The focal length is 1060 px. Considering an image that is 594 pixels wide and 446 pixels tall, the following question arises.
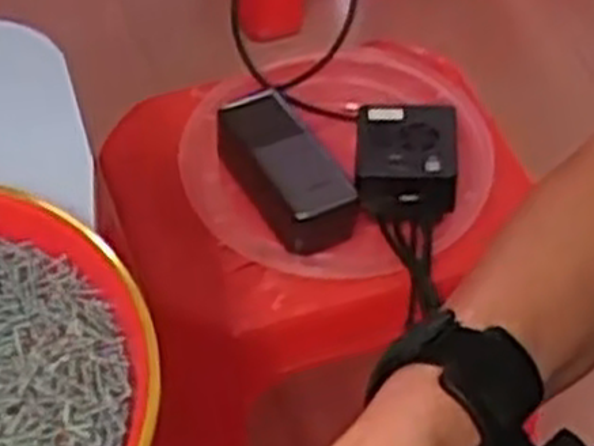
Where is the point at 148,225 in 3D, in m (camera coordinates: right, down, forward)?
(-0.112, 0.001, 0.795)

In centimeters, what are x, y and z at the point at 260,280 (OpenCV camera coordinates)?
(-2.7, 4.3, 78.9)

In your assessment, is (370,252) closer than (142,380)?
No

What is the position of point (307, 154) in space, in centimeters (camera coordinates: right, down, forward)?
(0.8, -5.1, 80.2)

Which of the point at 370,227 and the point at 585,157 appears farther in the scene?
the point at 370,227

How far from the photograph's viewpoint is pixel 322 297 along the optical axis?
77.3 centimetres

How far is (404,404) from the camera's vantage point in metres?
0.333

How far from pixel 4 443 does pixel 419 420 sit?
7.25 inches

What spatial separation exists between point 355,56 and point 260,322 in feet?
0.894

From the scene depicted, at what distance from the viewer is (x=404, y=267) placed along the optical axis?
77.9 cm

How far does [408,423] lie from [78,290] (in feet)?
0.644

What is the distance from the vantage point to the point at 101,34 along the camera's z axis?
5.979 feet

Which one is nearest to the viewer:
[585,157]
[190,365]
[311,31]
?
[585,157]

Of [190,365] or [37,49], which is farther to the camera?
[190,365]

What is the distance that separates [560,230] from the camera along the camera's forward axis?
0.399m

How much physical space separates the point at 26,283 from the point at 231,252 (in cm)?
34.3

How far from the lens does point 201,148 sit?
84.7 cm

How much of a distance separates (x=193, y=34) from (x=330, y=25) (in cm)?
27.1

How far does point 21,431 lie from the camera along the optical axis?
42.3cm

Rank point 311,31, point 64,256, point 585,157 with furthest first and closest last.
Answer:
point 311,31, point 64,256, point 585,157

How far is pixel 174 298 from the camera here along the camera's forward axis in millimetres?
763

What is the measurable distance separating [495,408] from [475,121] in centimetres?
52.0

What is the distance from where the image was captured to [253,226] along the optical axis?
0.822m
